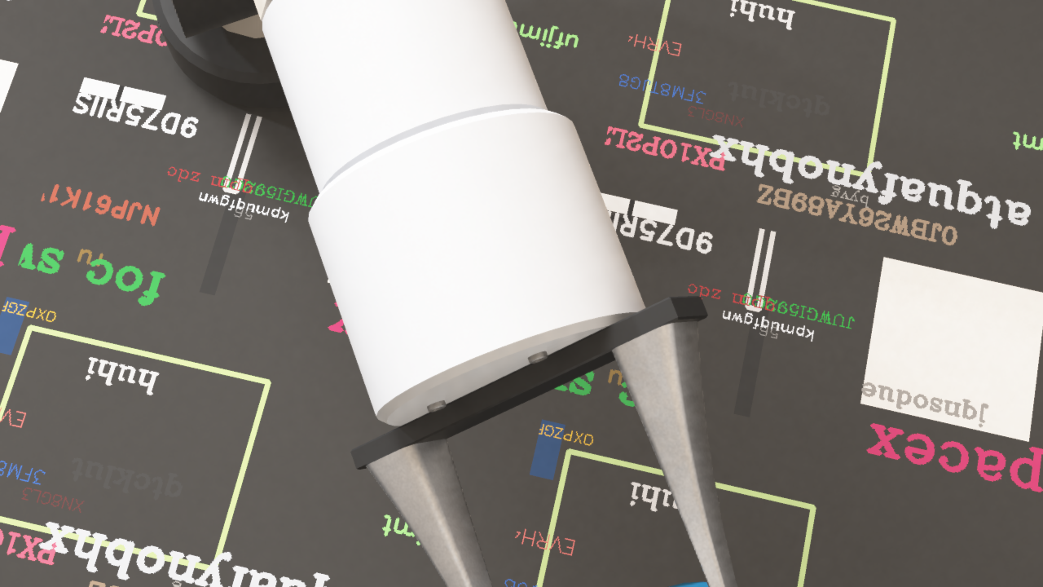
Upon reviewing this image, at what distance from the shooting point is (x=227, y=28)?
29.55 inches

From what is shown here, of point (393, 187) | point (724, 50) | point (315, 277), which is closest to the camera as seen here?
point (393, 187)

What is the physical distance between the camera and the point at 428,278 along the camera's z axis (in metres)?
0.37

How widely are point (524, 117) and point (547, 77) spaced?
0.41 m

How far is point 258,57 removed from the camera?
0.75m

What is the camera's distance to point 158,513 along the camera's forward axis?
0.71 metres

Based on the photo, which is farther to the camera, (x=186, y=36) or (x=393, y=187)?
(x=186, y=36)

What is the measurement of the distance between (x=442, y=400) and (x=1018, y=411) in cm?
43.5

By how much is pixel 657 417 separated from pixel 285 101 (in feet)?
1.46

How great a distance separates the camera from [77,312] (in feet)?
2.43

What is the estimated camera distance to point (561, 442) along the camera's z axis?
2.395 ft

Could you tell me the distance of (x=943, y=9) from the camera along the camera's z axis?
0.81 meters

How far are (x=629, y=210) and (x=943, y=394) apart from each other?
178mm

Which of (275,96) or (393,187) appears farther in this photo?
(275,96)

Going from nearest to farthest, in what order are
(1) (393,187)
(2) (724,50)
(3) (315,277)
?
(1) (393,187) < (3) (315,277) < (2) (724,50)

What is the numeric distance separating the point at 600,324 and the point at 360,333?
62 millimetres

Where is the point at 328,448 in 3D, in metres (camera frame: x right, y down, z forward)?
(-0.091, 0.074, 0.725)

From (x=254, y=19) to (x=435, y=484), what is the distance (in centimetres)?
38.7

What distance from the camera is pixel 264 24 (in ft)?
1.36

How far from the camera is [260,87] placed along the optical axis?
753 mm

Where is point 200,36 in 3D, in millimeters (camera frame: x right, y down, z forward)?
(-158, -127, 752)

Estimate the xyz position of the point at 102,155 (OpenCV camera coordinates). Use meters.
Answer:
(-0.211, -0.069, 0.768)
